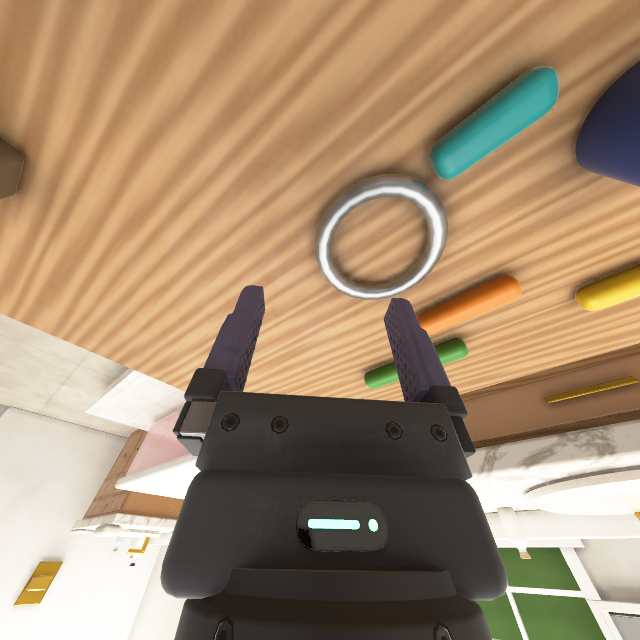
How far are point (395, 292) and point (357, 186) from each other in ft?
0.312

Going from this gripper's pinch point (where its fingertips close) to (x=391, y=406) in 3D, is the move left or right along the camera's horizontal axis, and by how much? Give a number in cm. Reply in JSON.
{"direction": "right", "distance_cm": 1.8}

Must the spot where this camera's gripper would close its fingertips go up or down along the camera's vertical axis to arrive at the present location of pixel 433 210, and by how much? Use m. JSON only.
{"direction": "up", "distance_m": 0.066}

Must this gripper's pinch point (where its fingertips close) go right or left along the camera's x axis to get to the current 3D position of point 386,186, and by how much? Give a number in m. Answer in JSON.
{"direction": "right", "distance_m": 0.039}

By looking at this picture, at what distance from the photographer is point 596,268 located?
8.03 inches

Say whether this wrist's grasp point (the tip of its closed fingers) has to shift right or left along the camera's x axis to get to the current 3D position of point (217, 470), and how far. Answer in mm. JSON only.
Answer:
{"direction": "left", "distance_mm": 28}

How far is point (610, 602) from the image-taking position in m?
1.305

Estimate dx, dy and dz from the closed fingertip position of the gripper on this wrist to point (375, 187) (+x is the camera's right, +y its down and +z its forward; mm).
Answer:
(32, -77, 21)

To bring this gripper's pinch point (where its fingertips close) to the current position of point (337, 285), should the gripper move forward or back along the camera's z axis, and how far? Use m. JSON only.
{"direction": "forward", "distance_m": 0.075}

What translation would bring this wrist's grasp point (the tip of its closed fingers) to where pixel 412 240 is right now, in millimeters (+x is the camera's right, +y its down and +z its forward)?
(71, -55, 59)

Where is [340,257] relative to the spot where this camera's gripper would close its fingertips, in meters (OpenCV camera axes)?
(0.014, -0.045, 0.071)

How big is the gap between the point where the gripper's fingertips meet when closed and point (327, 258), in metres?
0.071

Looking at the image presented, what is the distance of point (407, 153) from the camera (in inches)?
5.86

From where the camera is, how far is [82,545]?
2.174 metres

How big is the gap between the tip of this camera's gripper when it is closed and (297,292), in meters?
0.103

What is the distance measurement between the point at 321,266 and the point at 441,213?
9.4cm

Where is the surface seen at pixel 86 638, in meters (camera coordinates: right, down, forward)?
(-1.989, 2.713, 1.980)

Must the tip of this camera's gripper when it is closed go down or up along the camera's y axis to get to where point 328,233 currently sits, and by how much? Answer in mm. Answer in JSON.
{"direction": "up", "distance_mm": 55}

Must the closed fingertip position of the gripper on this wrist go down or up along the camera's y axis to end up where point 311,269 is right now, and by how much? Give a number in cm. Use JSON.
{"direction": "up", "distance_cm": 3.6}

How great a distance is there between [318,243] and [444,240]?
9.5 cm
